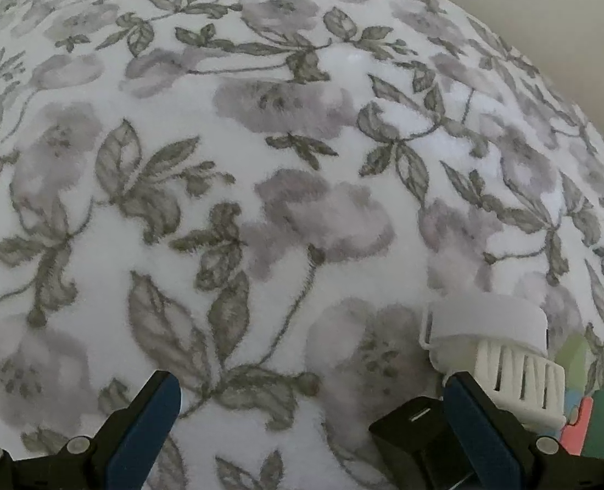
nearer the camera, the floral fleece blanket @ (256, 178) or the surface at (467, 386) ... surface at (467, 386)
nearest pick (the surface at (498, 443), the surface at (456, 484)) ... surface at (498, 443)
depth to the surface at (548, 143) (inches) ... 8.6
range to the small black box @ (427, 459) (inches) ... 3.6
